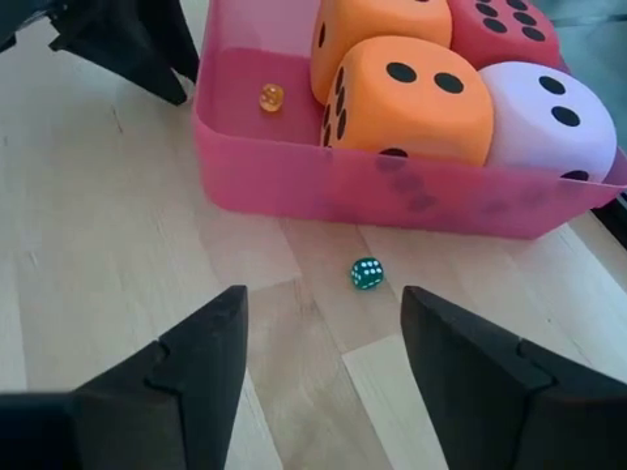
If the wrist rolled 180 degrees so the camera is upside down, would the green die at pixel (366, 272) show up to the right or left of the small orange die at pixel (271, 102)?
Answer:
left
If the small orange die at pixel (271, 102) stays put and the green die at pixel (366, 272) is nudged sideways toward it, is the green die at pixel (366, 272) nudged right or left?
Answer:
left
